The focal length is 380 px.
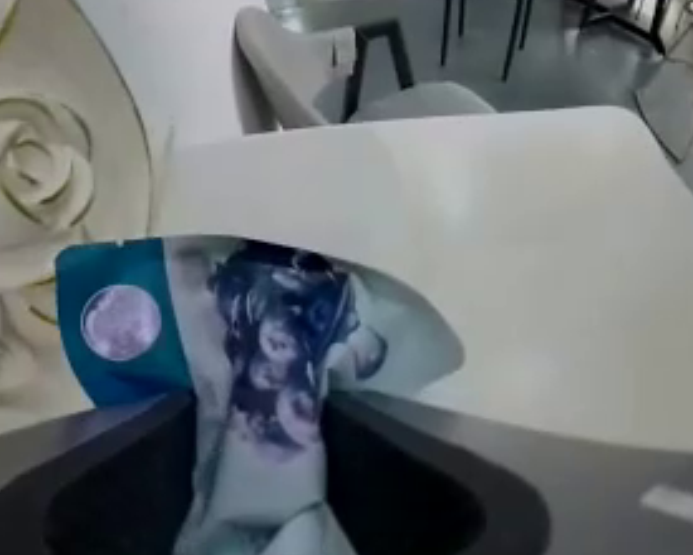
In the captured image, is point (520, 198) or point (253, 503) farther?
point (520, 198)

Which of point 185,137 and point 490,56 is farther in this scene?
point 490,56

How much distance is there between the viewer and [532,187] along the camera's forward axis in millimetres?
306

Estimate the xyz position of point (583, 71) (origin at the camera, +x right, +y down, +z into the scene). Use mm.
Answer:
(1251, -962, 1690)

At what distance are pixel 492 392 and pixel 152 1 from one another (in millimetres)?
377

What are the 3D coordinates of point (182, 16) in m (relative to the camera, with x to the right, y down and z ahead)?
(-0.148, -0.251, 0.288)

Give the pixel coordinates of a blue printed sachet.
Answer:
(243, 334)

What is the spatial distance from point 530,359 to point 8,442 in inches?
10.14

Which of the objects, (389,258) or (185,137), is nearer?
(389,258)

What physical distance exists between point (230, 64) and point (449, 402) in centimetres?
46.1

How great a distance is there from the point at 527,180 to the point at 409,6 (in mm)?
2473

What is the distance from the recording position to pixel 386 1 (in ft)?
7.199

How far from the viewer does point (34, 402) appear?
0.100 m

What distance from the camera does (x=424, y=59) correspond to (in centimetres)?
178.7

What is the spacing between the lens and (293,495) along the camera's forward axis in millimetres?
88

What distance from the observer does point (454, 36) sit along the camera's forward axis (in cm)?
188.8

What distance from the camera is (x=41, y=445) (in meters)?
0.059

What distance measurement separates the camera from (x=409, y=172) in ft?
1.056
